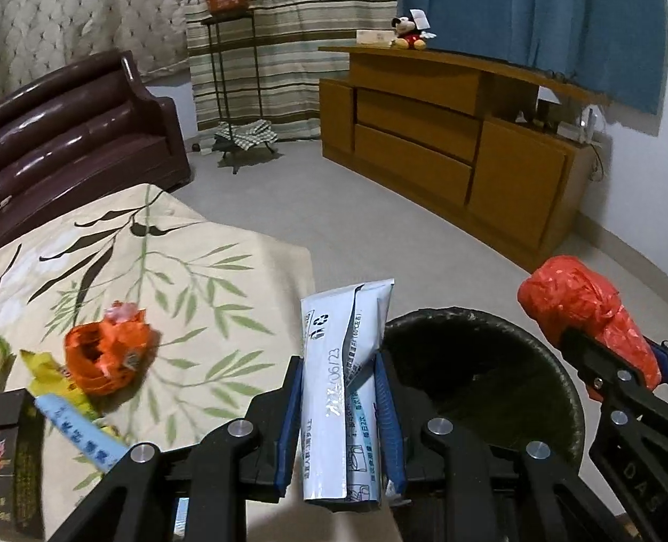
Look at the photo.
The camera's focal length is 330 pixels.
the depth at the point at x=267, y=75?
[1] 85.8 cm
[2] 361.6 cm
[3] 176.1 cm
3
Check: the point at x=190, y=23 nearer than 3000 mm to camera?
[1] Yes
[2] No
1
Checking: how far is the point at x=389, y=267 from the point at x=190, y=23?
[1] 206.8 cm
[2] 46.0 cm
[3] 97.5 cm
1
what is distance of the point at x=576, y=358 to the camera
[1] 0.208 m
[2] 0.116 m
2
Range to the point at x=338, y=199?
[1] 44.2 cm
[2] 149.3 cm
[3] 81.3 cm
2
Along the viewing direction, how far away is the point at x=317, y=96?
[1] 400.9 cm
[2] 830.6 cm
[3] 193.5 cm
3
